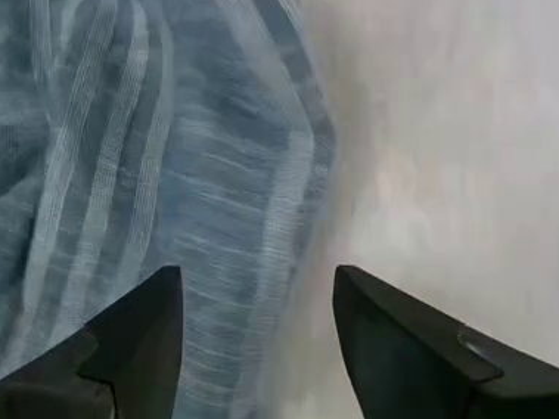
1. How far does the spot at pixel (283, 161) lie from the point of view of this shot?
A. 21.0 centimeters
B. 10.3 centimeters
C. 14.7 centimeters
C
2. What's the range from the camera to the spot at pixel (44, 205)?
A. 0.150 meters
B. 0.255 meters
A
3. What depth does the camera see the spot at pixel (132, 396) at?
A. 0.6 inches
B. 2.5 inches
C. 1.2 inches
B
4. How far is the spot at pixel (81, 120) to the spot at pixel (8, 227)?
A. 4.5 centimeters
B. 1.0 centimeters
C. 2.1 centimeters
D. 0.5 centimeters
A
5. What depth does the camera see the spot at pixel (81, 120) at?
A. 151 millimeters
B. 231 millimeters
A
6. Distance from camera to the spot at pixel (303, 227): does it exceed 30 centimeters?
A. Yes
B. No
B
